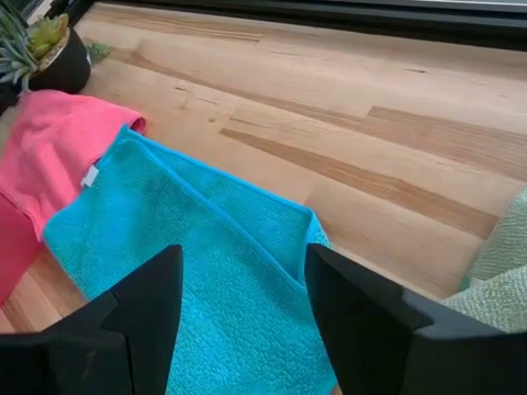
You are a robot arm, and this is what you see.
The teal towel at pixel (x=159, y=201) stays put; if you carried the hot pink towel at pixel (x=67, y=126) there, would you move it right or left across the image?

right

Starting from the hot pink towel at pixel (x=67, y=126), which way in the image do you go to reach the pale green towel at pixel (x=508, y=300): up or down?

down

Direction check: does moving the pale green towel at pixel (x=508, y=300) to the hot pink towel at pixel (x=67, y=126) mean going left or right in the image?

left

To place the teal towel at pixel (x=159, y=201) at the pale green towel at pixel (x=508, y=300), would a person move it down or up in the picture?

down

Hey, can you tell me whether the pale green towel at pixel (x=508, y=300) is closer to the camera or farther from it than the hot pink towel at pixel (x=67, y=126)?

closer

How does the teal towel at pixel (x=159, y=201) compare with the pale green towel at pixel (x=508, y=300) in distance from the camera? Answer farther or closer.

farther

